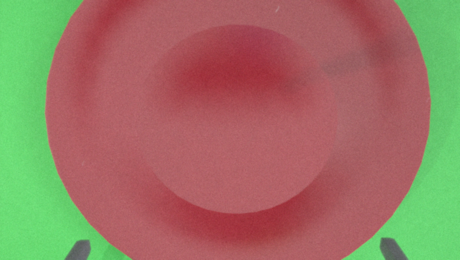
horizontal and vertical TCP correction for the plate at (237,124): right by 0.2 centimetres / up by 1.5 centimetres
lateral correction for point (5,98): left
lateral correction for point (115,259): left by 7.3 centimetres
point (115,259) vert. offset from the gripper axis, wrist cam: down by 7.5 centimetres
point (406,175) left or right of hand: right
